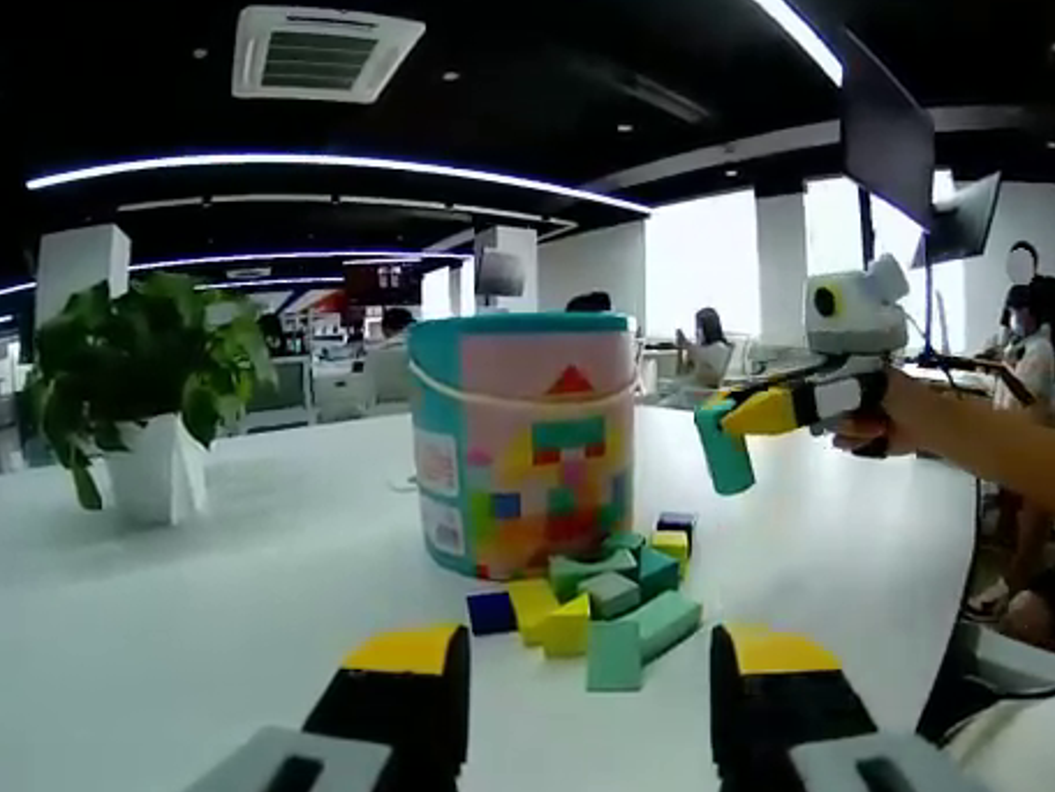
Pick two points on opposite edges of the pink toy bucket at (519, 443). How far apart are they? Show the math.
Real span ≈ 17.6 cm
Edge pixels: (414, 452), (633, 438)
Span in pixels = √((633 - 414)² + (452 - 438)²) = 219 px
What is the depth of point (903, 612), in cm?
27.1
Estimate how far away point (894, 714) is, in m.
0.180
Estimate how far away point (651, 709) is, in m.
0.220
